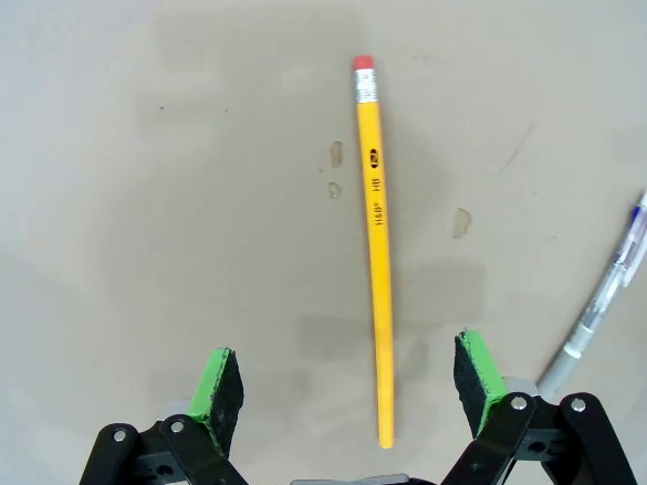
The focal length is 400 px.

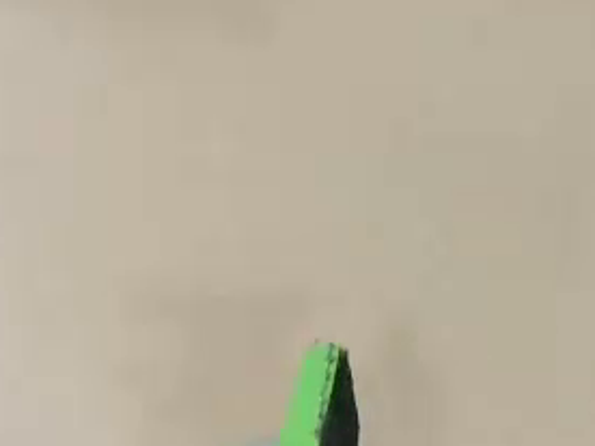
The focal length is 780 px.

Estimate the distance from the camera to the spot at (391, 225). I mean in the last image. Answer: 37 centimetres
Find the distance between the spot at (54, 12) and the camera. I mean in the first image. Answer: 13 centimetres
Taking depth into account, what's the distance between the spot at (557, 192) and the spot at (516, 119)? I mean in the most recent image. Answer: 4 centimetres
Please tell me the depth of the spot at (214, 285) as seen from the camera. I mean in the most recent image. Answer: 38 centimetres
